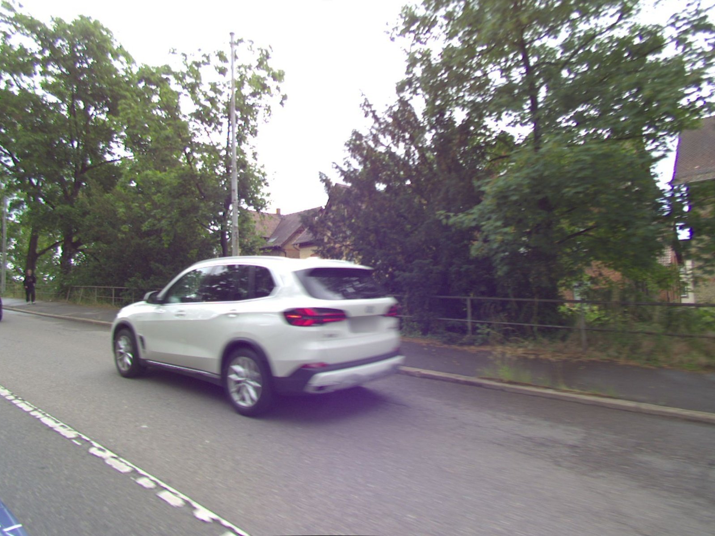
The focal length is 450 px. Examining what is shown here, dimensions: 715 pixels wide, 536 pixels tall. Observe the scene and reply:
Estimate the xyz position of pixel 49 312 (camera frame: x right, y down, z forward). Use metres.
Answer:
(-14.50, 2.05, 20.15)

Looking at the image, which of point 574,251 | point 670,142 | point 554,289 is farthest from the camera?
point 574,251

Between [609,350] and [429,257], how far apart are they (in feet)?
13.9

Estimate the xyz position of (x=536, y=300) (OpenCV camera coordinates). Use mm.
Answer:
(3482, 620, 8974)

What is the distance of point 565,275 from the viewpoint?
804 cm

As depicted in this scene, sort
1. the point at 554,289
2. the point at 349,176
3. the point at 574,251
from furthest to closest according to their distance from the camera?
the point at 349,176
the point at 574,251
the point at 554,289

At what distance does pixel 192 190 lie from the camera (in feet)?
57.4

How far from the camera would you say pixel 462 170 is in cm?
939

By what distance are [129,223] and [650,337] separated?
1896 cm

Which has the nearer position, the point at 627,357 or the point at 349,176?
the point at 627,357

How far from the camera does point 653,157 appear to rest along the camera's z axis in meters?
6.48

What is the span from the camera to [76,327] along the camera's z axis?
15138 millimetres

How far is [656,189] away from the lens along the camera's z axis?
817 centimetres

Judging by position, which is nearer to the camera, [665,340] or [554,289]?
[665,340]

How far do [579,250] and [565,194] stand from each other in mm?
1888

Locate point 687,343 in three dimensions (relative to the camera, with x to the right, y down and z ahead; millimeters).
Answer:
(4907, 1091, 6987)

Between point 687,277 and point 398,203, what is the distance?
6.14 meters

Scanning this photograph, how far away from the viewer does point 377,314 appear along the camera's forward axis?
12.8 feet

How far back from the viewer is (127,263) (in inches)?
750

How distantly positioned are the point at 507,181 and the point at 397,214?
8.67 feet

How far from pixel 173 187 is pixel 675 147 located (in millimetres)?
16549

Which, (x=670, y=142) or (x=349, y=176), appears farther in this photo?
(x=349, y=176)

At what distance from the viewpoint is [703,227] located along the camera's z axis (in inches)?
296
